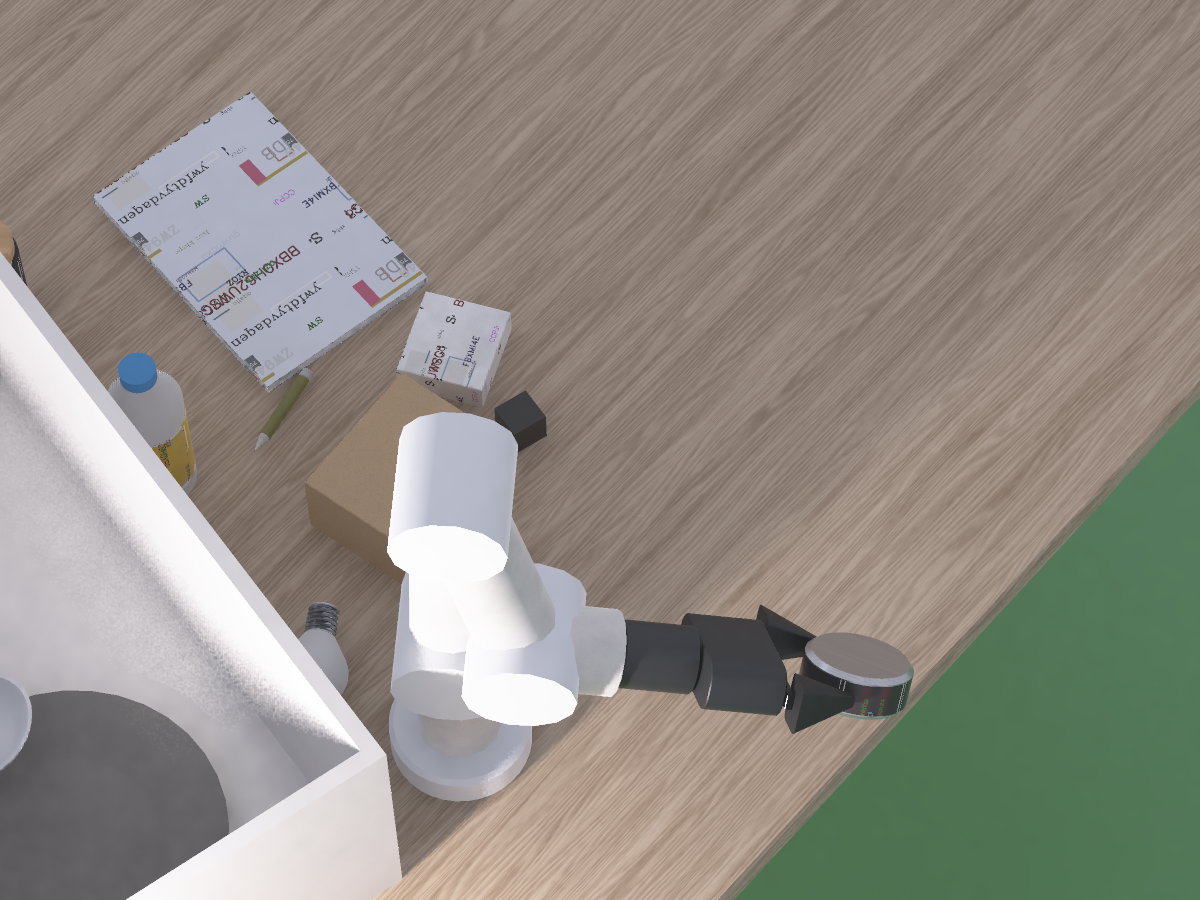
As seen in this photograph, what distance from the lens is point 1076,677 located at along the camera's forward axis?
4.46m

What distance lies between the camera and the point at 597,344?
11.859 feet

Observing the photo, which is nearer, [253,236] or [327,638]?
[327,638]

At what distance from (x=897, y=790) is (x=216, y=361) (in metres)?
1.09

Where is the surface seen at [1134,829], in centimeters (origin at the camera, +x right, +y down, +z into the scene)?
(54.3, 38.6, 437.7)

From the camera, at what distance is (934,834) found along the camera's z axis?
4.38 m

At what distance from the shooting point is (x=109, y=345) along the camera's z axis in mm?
3621

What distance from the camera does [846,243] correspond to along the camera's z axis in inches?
144.16

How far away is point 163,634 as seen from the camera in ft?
11.41

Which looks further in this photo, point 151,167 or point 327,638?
point 151,167

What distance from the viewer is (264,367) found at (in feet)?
11.80

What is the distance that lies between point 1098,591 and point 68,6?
1337 millimetres

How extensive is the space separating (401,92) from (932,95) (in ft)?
1.51

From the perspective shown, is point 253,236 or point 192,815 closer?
point 192,815

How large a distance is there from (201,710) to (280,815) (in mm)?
305

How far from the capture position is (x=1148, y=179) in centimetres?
369.0

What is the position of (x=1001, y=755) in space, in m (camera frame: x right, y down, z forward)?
(0.412, 0.314, 4.421)
